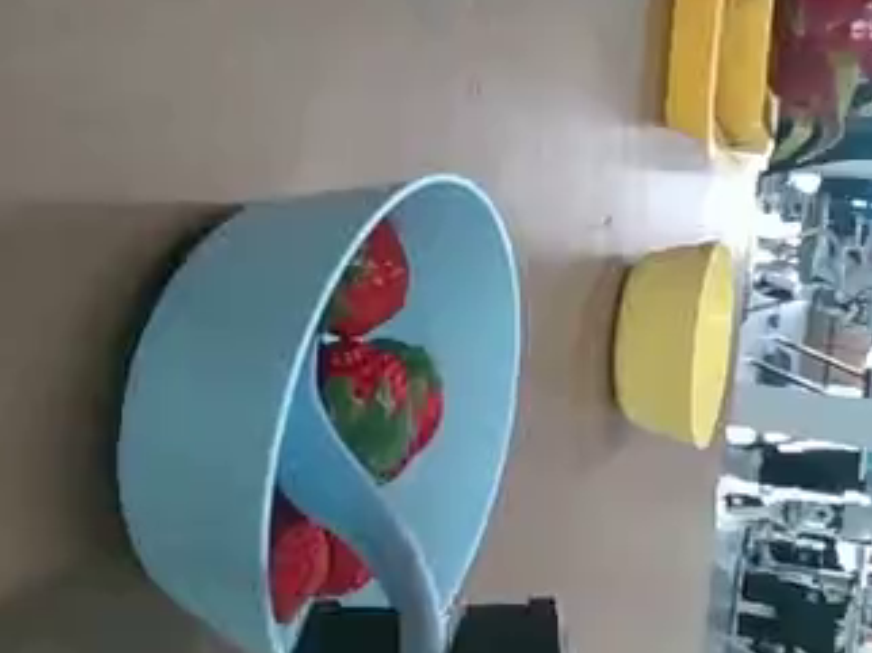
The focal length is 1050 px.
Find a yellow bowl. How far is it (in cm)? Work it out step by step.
Pixel: (675, 304)
Endpoints: (667, 435), (679, 249)
Size in pixels = √((679 - 667)² + (435 - 249)²) = 186 px
Actual size ≈ 10.1 cm
Depth = focal length · actual size / size in pixels = 1050 · 10.1 / 186 = 57.0 cm
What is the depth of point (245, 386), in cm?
18.7
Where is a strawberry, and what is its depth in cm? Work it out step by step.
Pixel: (369, 296)
Endpoints: (347, 337), (400, 239)
Size in pixels = √((400 - 347)² + (337 - 239)²) = 111 px
Actual size ≈ 2.7 cm
Depth = focal length · actual size / size in pixels = 1050 · 2.7 / 111 = 25.5 cm
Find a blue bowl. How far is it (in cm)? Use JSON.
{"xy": [218, 413], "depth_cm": 18.9}
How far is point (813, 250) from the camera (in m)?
5.397
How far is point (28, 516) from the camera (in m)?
0.197
